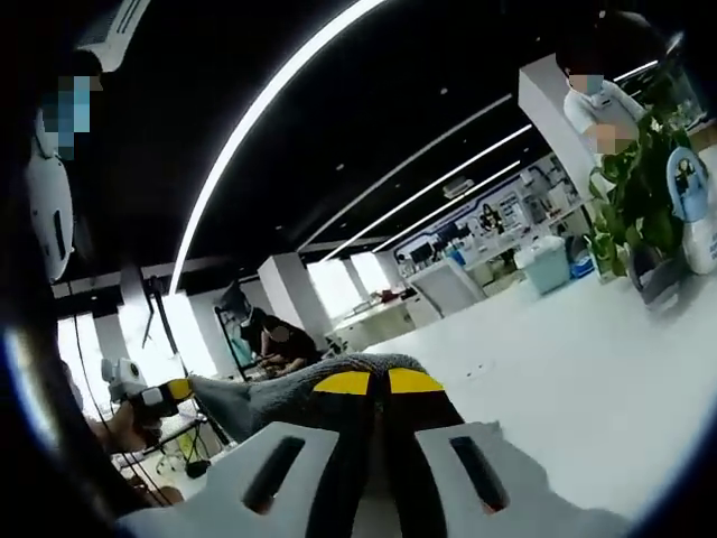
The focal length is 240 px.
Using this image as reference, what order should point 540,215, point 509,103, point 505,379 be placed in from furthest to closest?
point 509,103
point 540,215
point 505,379

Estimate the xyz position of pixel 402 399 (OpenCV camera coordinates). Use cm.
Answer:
(1.1, 5.1, 7.7)

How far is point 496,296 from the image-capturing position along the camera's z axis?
915 millimetres

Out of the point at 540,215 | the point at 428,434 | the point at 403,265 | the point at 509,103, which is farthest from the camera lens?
the point at 403,265

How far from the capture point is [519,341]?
1.497 ft

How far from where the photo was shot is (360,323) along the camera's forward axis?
10.889ft

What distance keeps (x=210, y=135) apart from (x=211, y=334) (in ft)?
11.723

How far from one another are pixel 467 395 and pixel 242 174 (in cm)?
287.4

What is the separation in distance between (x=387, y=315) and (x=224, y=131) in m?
3.181

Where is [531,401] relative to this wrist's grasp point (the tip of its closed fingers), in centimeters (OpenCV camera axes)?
(23.0, 15.7, 12.3)

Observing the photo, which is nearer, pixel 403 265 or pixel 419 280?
pixel 419 280

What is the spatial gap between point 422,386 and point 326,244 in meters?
5.182

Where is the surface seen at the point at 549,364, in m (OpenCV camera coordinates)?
(0.313, 0.182, 0.302)

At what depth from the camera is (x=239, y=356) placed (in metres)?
1.618

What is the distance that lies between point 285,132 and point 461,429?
2672 mm

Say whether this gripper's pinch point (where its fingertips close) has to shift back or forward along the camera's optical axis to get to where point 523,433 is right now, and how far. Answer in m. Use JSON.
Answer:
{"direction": "forward", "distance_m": 0.073}

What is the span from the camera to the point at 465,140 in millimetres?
3771

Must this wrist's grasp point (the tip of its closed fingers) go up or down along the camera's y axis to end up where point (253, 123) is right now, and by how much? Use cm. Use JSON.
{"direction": "up", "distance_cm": 111.9}

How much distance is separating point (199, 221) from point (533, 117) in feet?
15.607

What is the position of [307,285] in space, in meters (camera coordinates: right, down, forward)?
(-1.293, 0.473, 4.634)

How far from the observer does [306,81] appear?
1.634 meters

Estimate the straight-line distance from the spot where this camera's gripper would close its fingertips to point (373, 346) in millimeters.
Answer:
1171

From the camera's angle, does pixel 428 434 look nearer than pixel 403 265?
Yes

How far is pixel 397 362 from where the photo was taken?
121 millimetres

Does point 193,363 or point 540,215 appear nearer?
point 540,215

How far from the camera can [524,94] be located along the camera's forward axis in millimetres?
2241

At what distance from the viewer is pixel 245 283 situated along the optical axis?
4.558 meters
